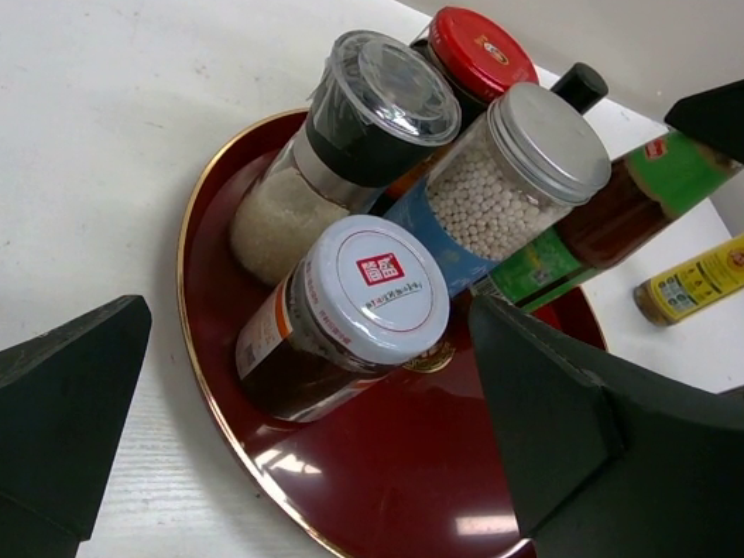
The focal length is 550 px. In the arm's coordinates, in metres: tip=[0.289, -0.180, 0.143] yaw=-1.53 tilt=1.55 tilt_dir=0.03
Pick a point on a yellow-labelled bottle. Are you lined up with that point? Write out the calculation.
Yellow-labelled bottle: at (709, 279)
Where the gripper would land if lowered vertically: (170, 447)
Offset right in the image ≈ 0.386 m
Offset up in the image ≈ 0.170 m
Image right, in the arm's axes = (cos(yaw), sin(yaw)) = (cos(-1.53), sin(-1.53)) = (0.041, -0.999)
Image up, in the arm's axes = (-sin(yaw), cos(yaw)) = (0.999, 0.041)
Move = offset right × image right + offset up × image up = 0.386 × (0.041, -0.999) + 0.170 × (0.999, 0.041) = (0.186, -0.379) m
Goal = tip + move = (0.289, -0.180) + (0.186, -0.379) = (0.475, -0.559) m
Length of the move = √(0.186² + (-0.379)²) = 0.422 m
Lined up (within 0.02 m)? 0.422 ≥ 0.02, so no
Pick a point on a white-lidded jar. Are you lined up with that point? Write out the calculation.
White-lidded jar: at (356, 294)
Where the gripper would land if lowered vertically: (170, 447)
Offset right in the image ≈ 0.035 m
Offset up in the image ≈ 0.034 m
Image right, in the arm's axes = (cos(yaw), sin(yaw)) = (cos(-1.53), sin(-1.53)) = (0.041, -0.999)
Image up, in the arm's axes = (-sin(yaw), cos(yaw)) = (0.999, 0.041)
Move = offset right × image right + offset up × image up = 0.035 × (0.041, -0.999) + 0.034 × (0.999, 0.041) = (0.035, -0.034) m
Goal = tip + move = (0.289, -0.180) + (0.035, -0.034) = (0.324, -0.214) m
Length of the move = √(0.035² + (-0.034)²) = 0.049 m
Lined up (within 0.02 m)? 0.049 ≥ 0.02, so no
